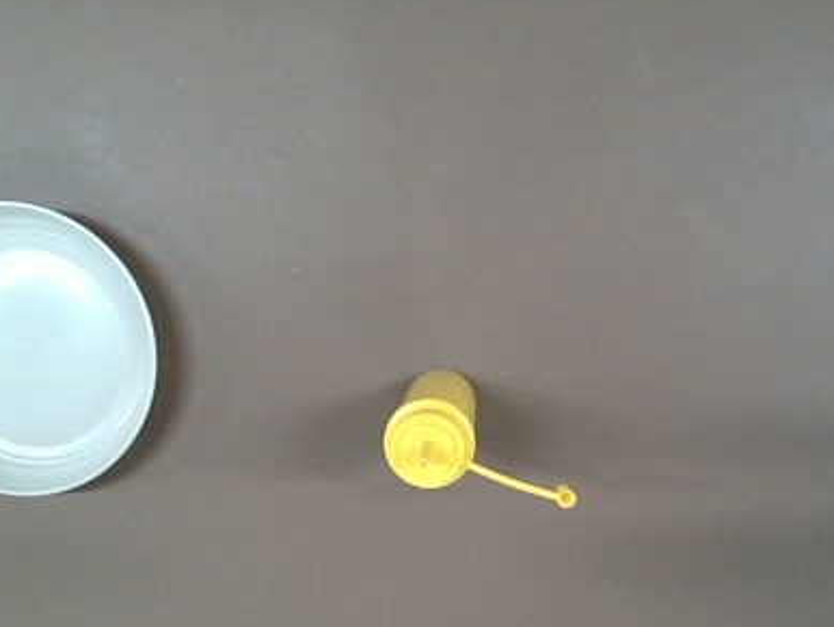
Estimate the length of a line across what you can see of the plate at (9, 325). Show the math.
Physical size ≈ 20.0 cm
Edges: (14, 202), (14, 494)
Size in pixels = 494 - 202 = 292 px
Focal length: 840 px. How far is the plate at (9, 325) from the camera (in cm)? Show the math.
Depth = focal length * physical size / size in pixels = 840 * 20.0 / 292 = 57.5 cm
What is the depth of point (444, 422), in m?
0.43
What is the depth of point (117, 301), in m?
0.56
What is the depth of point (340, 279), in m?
0.56
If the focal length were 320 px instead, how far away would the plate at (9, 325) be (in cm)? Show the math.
Depth = focal length * physical size / size in pixels = 320 * 20.0 / 292 = 21.9 cm
